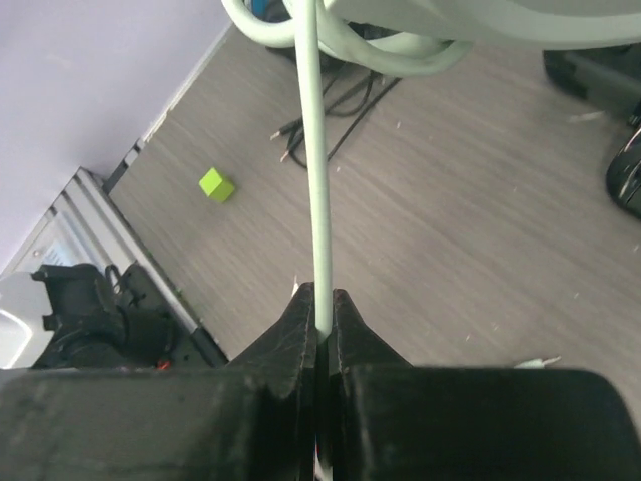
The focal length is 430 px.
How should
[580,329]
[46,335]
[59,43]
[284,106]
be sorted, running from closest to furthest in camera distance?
[580,329]
[46,335]
[284,106]
[59,43]

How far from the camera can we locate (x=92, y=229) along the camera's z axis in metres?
0.592

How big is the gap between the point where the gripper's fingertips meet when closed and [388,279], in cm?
24.6

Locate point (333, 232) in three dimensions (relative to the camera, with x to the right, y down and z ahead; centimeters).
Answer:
(1.2, -0.7, 42.5)

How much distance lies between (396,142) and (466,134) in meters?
0.066

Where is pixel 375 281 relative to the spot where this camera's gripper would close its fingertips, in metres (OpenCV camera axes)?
(0.048, 0.017, 0.243)

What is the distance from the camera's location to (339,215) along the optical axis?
42.7 cm

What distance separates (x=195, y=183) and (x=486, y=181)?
334 millimetres

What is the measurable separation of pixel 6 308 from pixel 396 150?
34.6 centimetres

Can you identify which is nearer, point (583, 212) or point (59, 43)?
point (583, 212)

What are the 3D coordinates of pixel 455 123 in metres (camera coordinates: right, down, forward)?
(0.124, -0.108, 0.397)

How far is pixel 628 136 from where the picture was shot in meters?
0.328

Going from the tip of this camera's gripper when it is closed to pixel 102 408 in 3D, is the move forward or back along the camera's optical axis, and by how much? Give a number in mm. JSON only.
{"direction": "back", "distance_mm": 116}

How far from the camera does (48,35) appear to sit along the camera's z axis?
1.709 feet

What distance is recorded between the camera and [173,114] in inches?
22.88

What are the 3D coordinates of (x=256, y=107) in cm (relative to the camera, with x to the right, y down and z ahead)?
(-7.5, -15.7, 51.5)

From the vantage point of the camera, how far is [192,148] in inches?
21.54

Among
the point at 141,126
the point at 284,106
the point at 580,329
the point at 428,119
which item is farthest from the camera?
the point at 141,126

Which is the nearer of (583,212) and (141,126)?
(583,212)

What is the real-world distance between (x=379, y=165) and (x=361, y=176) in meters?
0.021

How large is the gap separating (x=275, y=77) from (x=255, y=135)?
0.246 ft

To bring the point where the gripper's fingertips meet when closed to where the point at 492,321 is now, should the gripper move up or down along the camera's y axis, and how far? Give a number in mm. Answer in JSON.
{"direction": "down", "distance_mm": 44}

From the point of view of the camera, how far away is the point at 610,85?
0.993 feet

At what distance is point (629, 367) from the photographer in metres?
0.290

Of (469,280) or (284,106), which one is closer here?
(469,280)

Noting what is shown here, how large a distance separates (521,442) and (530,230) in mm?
348

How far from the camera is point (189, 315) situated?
1.563ft
